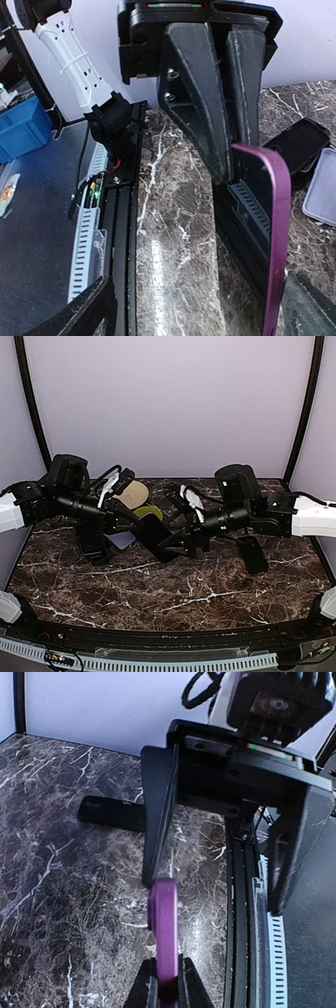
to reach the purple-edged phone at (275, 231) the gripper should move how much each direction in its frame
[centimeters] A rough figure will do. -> 3 centimetres to the right, 3 centimetres up and 0 centimetres forward
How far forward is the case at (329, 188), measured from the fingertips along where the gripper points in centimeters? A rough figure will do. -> 27 centimetres
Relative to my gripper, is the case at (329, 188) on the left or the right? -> Right
